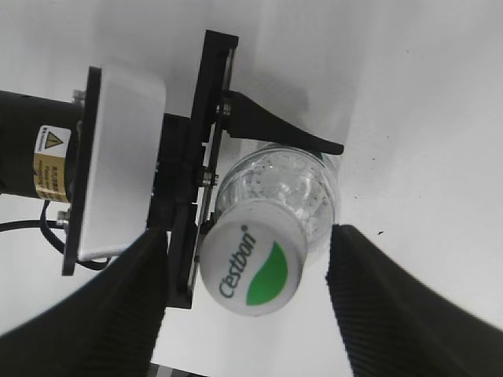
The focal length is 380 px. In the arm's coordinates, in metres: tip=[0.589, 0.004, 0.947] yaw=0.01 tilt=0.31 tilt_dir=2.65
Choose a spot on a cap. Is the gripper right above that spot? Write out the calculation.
Cap: pixel (253, 264)
Spot straight below the gripper: (249, 254)
Offset right in the picture ≈ 0.004 m
Offset up in the picture ≈ 0.002 m
Picture right, in the arm's axes = (cos(yaw), sin(yaw)) = (cos(0.01), sin(0.01)) = (1.000, 0.010)
Picture up, in the arm's axes = (-sin(yaw), cos(yaw)) = (-0.010, 1.000)
Move = offset right * picture right + offset up * picture up = 0.004 * (1.000, 0.010) + 0.002 * (-0.010, 1.000) = (0.004, 0.002) m
New position = tip + move = (0.589, 0.004) + (0.004, 0.002) = (0.593, 0.006) m
Length of the move = sqrt(0.004^2 + 0.002^2) = 0.004 m
Lined up (within 0.02 m)? 0.004 < 0.02, so yes
